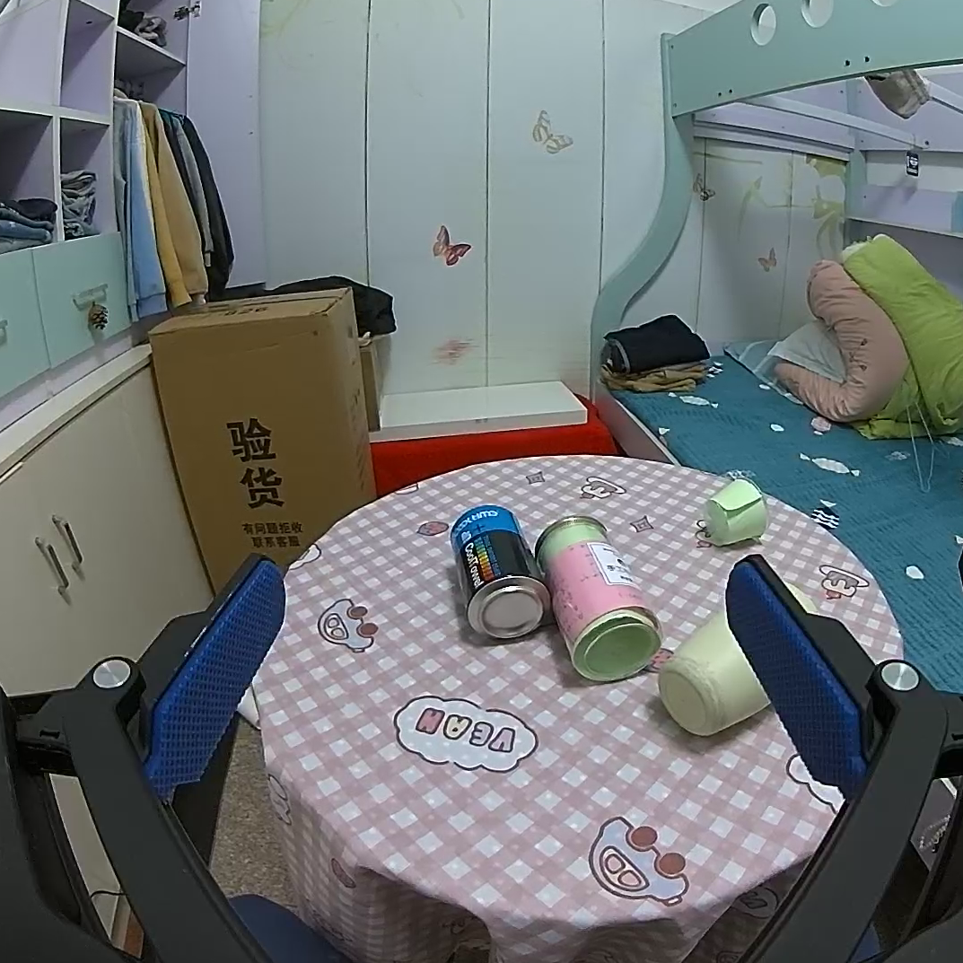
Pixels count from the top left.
Query: Quick one: is the can at (503, 592) under 4 inches wide?
Result: yes
Query: Which is closer: the can at (503, 592), the cup at (708, 686)?
Result: the cup
